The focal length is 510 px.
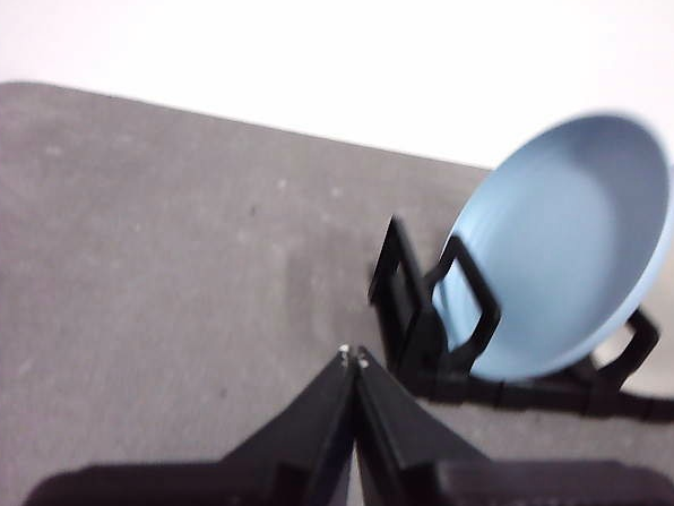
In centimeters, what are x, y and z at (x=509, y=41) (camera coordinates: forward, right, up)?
(73.3, 24.6, 30.2)

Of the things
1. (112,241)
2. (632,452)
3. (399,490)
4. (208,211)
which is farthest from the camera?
(208,211)

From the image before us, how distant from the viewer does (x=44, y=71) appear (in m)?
0.712

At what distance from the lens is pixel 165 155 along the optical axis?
0.605 metres

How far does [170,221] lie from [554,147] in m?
0.341

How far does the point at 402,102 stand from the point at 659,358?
52.2cm

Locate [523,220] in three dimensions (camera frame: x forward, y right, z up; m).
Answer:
(0.420, 0.154, 0.027)

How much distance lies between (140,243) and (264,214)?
135 mm

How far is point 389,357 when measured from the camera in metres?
0.378

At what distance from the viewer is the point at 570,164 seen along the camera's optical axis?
396 millimetres

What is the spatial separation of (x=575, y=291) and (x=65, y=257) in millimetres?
374

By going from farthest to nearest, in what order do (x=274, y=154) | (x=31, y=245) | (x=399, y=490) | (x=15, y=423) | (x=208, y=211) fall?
(x=274, y=154) → (x=208, y=211) → (x=31, y=245) → (x=15, y=423) → (x=399, y=490)

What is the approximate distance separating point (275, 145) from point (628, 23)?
532 mm

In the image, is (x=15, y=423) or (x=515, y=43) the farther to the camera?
(x=515, y=43)

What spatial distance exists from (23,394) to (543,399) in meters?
0.337

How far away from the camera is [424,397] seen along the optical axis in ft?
1.188

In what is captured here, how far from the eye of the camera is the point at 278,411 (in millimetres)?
323

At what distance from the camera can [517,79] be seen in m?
0.764

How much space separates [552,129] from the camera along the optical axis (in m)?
0.401

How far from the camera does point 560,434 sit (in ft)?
1.183

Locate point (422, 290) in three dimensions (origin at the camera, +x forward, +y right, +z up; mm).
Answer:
(330, 55, -24)

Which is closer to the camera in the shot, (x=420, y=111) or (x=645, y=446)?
(x=645, y=446)

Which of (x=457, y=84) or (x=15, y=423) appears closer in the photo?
(x=15, y=423)
